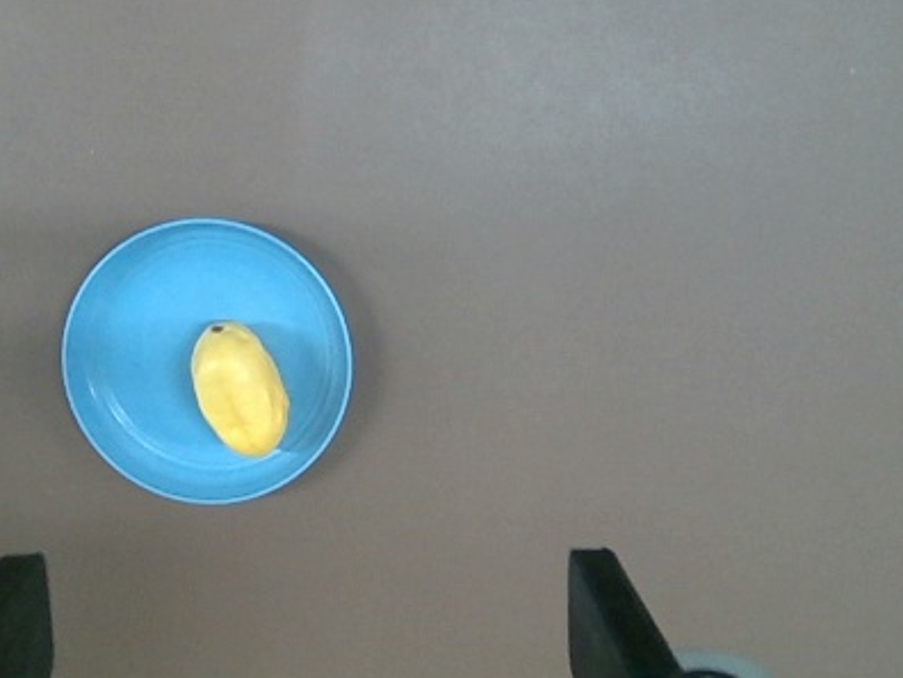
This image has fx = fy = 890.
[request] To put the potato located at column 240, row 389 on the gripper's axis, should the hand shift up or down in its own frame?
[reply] down
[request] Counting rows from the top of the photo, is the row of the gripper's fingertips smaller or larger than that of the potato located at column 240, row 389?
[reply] larger
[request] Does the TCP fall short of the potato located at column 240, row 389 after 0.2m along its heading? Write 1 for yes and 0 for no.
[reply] 1
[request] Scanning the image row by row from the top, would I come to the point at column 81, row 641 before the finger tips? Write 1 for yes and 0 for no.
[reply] 0
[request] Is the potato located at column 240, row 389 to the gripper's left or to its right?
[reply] left
